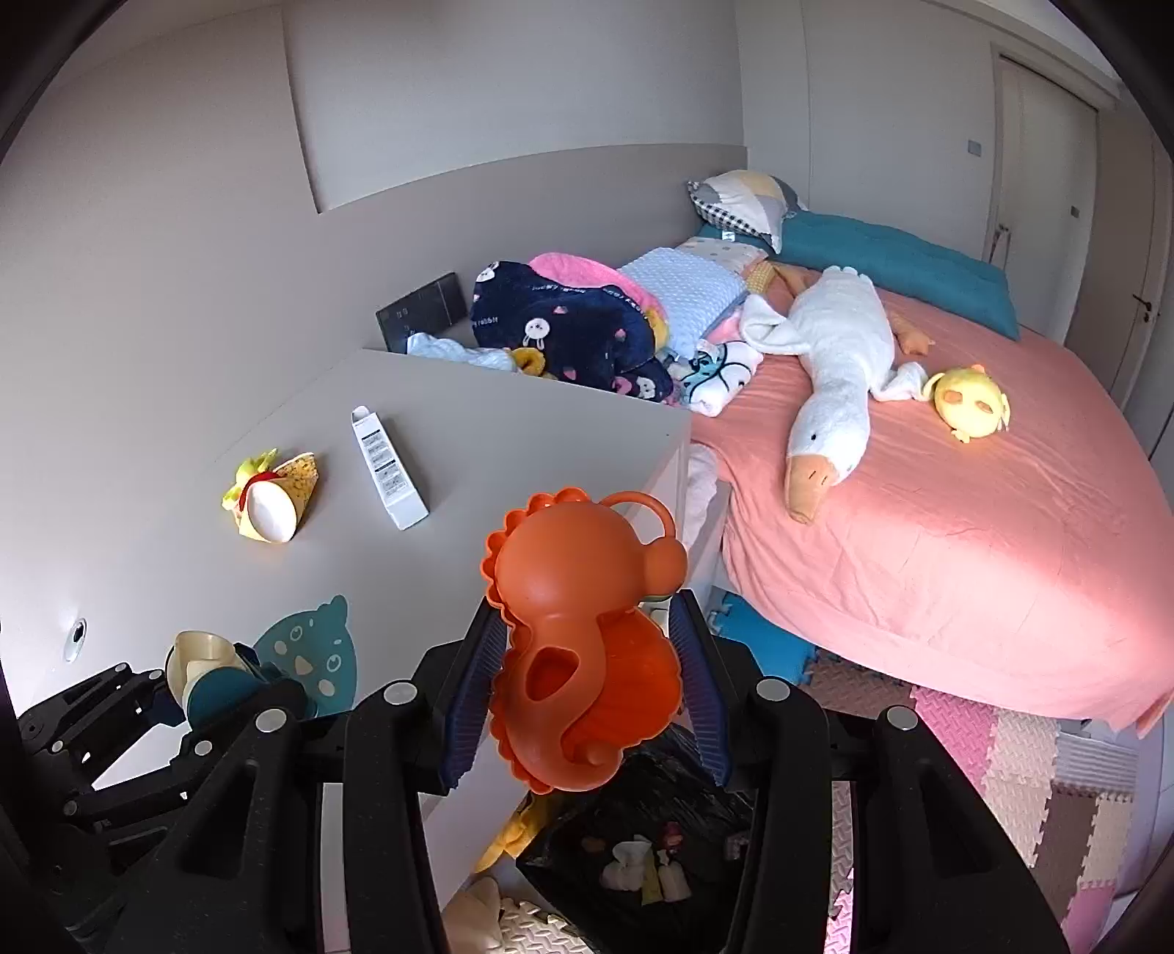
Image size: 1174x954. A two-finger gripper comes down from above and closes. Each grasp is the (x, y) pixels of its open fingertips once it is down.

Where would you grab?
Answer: [[364, 484], [412, 459]]

